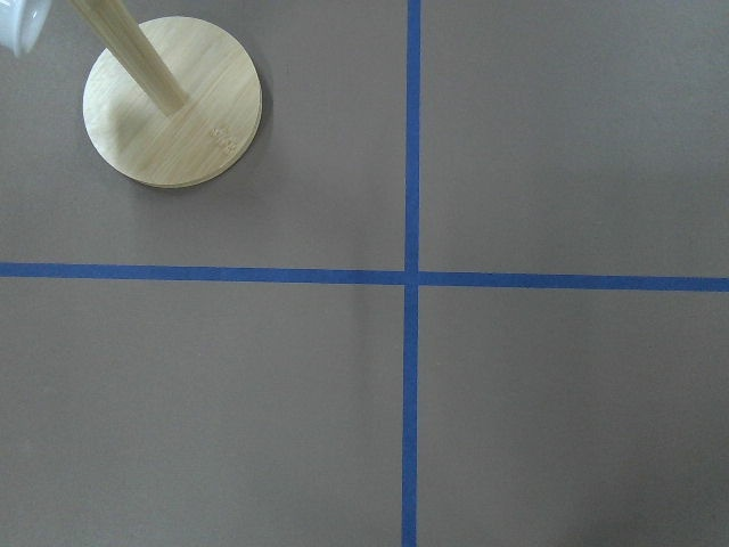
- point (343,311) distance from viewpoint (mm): 374
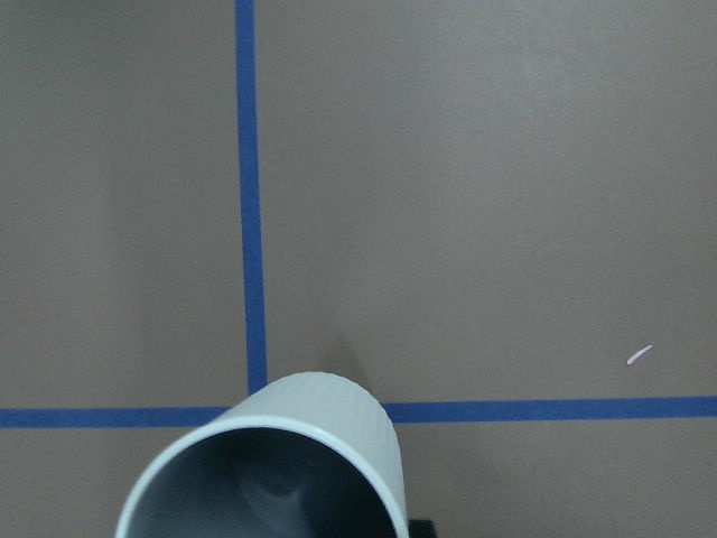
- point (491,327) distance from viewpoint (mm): 257
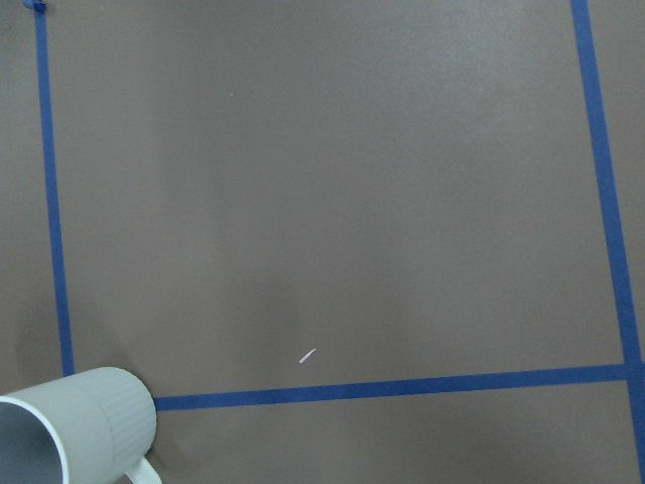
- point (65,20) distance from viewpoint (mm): 370
